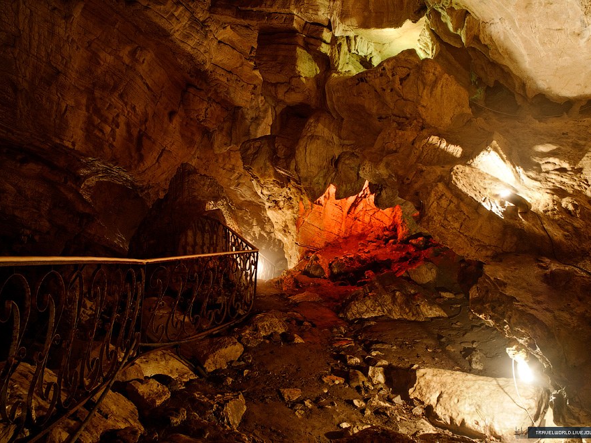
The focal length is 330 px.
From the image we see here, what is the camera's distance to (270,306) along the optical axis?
7321 mm

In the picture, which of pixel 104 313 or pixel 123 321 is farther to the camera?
pixel 104 313

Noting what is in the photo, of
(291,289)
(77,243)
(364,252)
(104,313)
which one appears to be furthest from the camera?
(364,252)

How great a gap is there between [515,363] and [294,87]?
803 cm

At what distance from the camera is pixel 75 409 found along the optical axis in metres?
2.36

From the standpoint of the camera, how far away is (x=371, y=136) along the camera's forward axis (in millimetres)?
8290

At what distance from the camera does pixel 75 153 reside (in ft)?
20.4

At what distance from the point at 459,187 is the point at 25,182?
316 inches

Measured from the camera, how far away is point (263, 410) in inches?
145

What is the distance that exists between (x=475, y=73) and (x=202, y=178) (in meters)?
7.46

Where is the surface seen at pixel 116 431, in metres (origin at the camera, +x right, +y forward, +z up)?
(-1.39, 2.57, -1.64)

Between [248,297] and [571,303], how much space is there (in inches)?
188

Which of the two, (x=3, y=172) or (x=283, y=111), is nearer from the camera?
(x=3, y=172)

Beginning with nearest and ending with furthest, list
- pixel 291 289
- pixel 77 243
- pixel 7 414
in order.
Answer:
pixel 7 414, pixel 77 243, pixel 291 289

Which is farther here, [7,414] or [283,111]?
[283,111]

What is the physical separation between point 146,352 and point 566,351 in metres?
4.78

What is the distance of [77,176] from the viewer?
6987mm

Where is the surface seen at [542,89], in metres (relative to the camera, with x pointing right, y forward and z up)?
(3.54, 4.67, 1.89)

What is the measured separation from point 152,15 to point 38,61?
1.98 metres

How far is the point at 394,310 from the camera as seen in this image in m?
6.93

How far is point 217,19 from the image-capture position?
669 cm

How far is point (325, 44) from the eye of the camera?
8.44 m

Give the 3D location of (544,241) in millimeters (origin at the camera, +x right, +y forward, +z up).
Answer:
(3501, 4585, -278)
